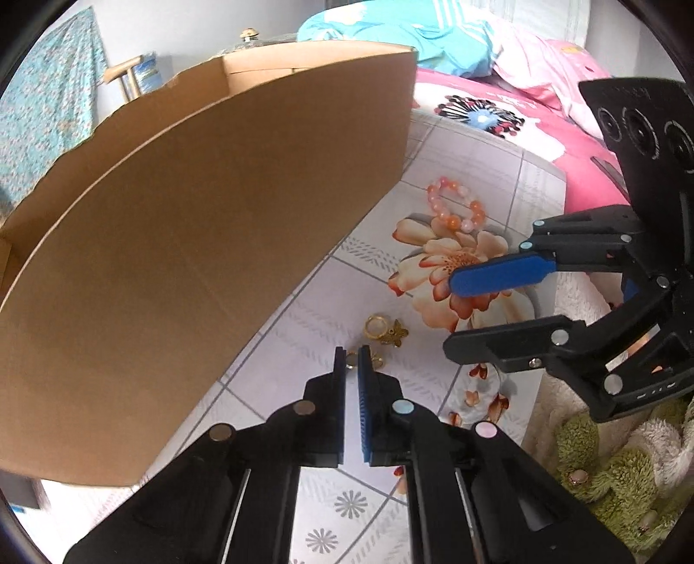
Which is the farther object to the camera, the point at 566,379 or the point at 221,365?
the point at 221,365

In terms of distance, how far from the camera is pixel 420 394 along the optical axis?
0.122 metres

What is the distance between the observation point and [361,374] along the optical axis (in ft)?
0.314

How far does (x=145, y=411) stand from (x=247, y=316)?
6.9 centimetres

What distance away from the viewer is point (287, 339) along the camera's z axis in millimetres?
139

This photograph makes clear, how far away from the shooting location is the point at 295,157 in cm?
9.1

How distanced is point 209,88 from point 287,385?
297 millimetres

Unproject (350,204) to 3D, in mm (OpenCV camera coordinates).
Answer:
(2, -53, 155)

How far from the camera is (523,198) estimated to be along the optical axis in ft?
0.624

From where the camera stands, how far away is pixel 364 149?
0.131 m

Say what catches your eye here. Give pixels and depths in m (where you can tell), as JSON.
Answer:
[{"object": "small gold trinket", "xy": [349, 361]}, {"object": "gold ring", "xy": [375, 326]}, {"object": "cardboard box", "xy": [217, 217], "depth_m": 0.076}, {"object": "flowered bedspread", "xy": [538, 132], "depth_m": 0.242}]

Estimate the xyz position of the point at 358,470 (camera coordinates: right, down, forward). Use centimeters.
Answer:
(0.5, 8.2, 10.3)

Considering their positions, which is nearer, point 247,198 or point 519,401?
point 247,198

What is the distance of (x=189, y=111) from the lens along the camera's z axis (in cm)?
19.3

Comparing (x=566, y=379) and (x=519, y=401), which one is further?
(x=519, y=401)

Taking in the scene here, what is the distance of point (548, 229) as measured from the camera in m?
0.122

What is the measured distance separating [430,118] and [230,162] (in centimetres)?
26.5

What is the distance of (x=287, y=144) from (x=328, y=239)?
0.076m
